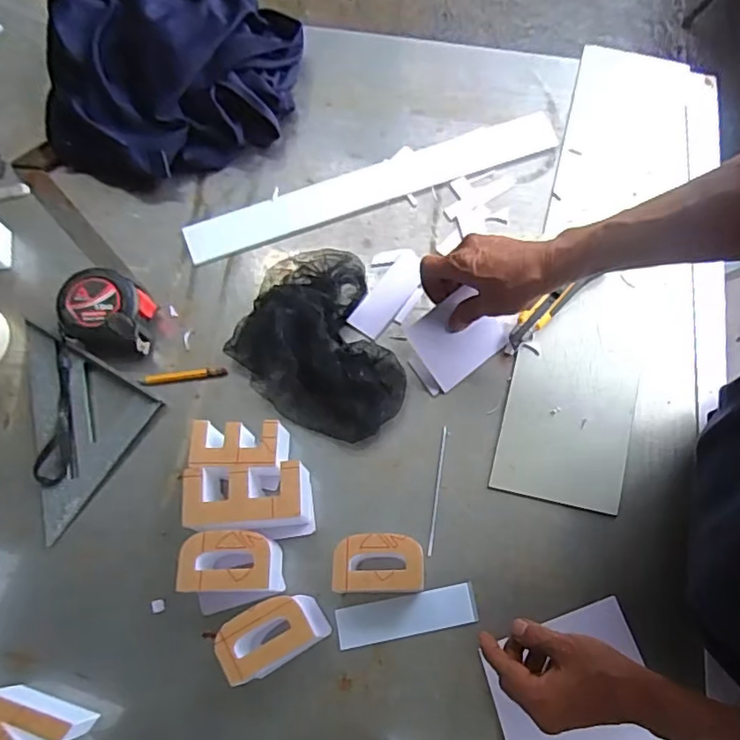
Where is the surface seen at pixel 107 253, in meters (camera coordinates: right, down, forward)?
(-0.285, -0.119, 0.733)

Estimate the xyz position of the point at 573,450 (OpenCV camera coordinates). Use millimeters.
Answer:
(219, 85, 562)

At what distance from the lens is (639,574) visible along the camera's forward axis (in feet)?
1.631

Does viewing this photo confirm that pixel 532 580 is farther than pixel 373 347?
No

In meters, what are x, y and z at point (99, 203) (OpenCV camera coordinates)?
(-0.296, -0.177, 0.754)

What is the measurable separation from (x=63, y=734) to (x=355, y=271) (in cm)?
52.6

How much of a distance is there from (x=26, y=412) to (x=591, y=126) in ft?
2.370

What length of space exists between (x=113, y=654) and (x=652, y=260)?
0.618m

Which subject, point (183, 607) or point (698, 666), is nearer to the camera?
point (698, 666)

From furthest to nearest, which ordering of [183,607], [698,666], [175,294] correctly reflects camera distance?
[175,294], [183,607], [698,666]

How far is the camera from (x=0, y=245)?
2.402 ft

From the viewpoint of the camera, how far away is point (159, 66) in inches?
28.29

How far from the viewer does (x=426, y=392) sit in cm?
61.0

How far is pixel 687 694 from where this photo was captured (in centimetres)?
33.6

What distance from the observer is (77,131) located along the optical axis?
0.749 metres

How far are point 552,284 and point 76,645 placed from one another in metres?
0.564

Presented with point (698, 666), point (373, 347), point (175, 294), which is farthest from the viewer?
point (175, 294)

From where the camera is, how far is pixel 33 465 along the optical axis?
62.3 cm

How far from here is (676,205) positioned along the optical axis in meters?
0.439

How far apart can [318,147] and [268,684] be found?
61.1 cm

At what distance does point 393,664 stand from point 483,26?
198.5 cm

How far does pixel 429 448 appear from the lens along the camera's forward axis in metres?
0.581

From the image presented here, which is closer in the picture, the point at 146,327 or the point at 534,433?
the point at 534,433
